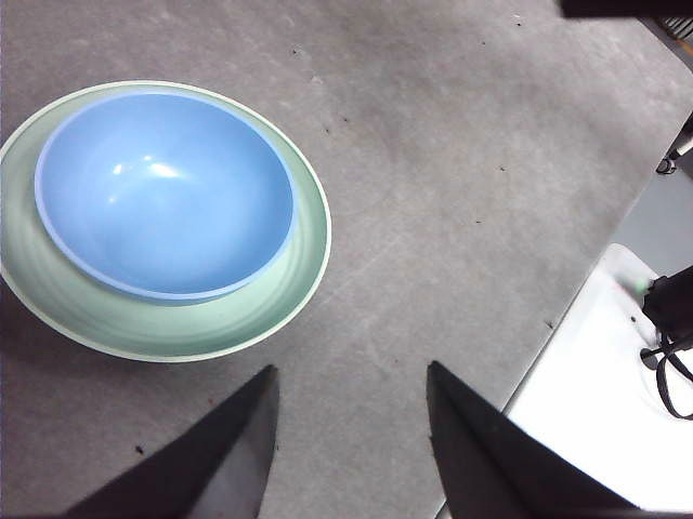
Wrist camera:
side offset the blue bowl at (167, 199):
124 millimeters to the left
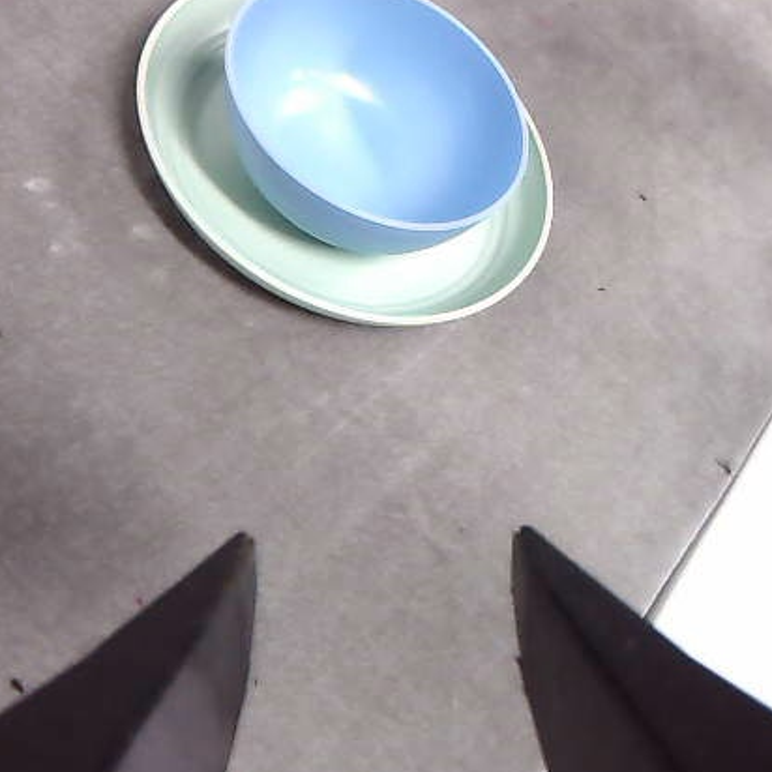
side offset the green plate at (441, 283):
25 millimeters to the right
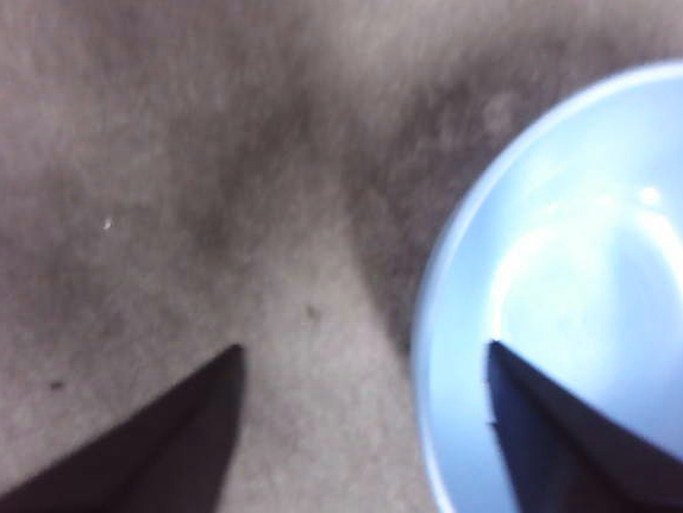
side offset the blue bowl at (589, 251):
67 millimeters to the right
